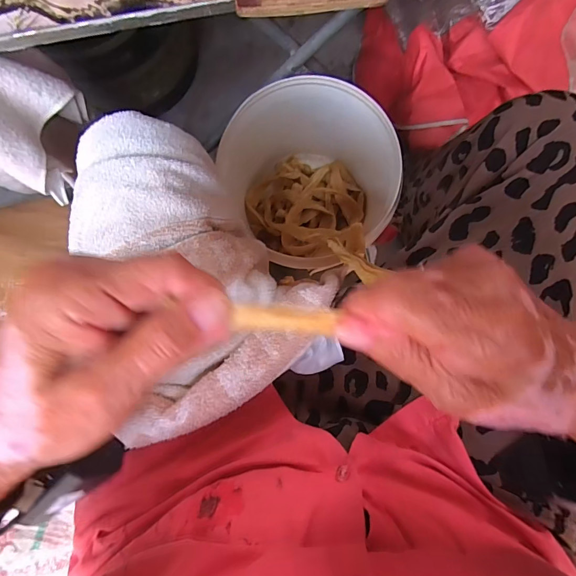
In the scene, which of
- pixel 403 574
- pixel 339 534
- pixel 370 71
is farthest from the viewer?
pixel 370 71

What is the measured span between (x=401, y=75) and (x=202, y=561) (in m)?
0.751

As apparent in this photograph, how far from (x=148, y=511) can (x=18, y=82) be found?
1.439ft

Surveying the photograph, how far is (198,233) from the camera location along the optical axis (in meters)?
0.348

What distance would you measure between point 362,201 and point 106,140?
512 millimetres

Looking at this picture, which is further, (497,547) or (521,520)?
(521,520)

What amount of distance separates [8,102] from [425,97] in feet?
2.009

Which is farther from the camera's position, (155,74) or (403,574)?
(155,74)

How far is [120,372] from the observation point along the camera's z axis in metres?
0.135

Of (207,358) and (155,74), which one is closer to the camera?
(207,358)

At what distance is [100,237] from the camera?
330 millimetres

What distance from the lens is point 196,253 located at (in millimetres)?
338

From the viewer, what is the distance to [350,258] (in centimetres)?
38.0

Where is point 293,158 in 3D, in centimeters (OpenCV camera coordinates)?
(1.1, -26.3, 78.9)

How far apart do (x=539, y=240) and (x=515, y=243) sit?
16mm

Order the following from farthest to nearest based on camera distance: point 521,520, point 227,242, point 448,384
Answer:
point 227,242 → point 521,520 → point 448,384

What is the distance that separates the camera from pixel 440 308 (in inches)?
5.42

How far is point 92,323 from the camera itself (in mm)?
134

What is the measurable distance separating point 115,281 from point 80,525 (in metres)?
0.287

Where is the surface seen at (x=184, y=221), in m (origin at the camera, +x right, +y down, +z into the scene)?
(-0.090, -0.057, 0.336)

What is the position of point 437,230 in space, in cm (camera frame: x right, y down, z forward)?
(12.3, -4.8, 31.8)

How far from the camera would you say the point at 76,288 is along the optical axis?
0.427ft

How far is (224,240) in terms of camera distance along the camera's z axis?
1.178ft
